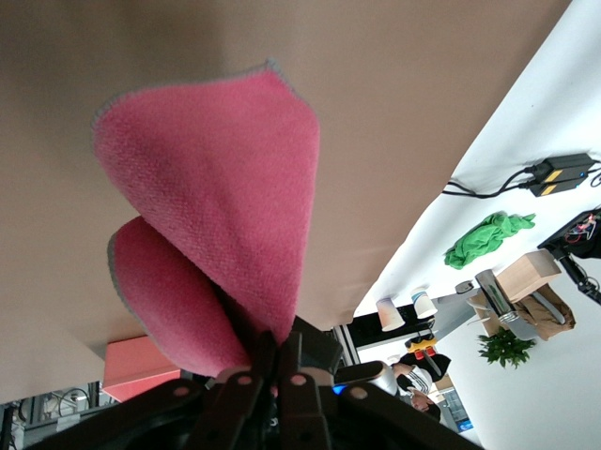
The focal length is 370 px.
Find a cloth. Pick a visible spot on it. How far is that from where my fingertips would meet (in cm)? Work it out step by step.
Where the fingertips would meet: pixel (280, 366), depth ≈ 16.4 cm
Cloth: pixel (500, 225), depth ≈ 88.2 cm
Forward = object depth − fingertip depth = 88.2 − 16.4 = 71.8 cm
Right of the fingertips ≈ 48.9 cm
Down from the fingertips ≈ -7.1 cm
Distance = √(forward² + right² + down²) = √(71.8² + 48.9² + (-7.1)²) = 87.2 cm
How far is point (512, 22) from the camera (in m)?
0.404
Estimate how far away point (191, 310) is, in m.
0.165
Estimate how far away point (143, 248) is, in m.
0.170
